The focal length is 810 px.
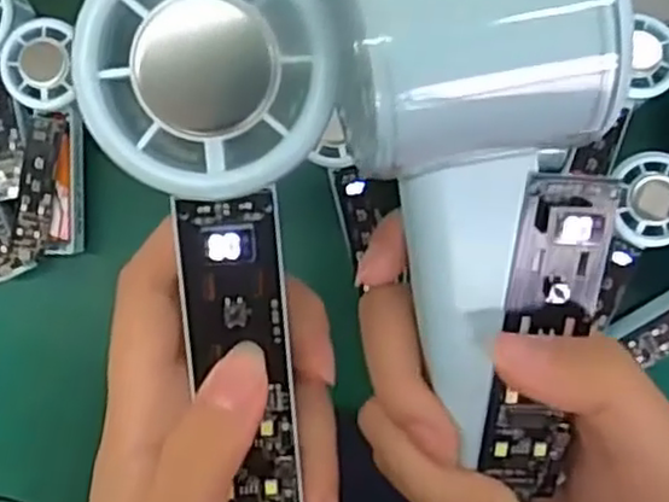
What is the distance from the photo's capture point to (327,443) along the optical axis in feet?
0.76

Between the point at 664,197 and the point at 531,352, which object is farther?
the point at 664,197

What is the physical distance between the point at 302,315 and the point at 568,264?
7.2 centimetres

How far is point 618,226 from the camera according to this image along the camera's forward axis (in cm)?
51.0

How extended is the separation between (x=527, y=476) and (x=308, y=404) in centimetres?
6.3

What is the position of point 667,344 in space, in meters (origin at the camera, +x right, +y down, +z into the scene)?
(0.210, 0.058, 0.523)

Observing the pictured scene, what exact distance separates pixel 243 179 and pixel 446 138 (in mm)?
48

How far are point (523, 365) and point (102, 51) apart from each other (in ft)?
0.41

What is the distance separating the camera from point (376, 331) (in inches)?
8.97

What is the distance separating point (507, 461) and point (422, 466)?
23 mm

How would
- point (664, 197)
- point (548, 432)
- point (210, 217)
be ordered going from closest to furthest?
point (210, 217) → point (548, 432) → point (664, 197)

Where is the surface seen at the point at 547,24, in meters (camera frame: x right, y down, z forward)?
(0.046, -0.049, 0.173)

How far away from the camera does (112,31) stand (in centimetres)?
17.5

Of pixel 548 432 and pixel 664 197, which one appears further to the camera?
pixel 664 197

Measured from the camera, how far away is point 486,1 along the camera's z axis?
175mm

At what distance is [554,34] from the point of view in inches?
6.81

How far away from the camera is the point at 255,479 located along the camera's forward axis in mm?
213

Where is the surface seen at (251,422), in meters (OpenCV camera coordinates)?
(-0.020, 0.041, 0.197)

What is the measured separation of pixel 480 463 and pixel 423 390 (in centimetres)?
2.5

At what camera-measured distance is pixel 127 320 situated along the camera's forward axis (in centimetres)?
21.7

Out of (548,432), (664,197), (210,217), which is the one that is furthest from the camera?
(664,197)

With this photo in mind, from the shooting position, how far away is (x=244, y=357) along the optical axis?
199 millimetres
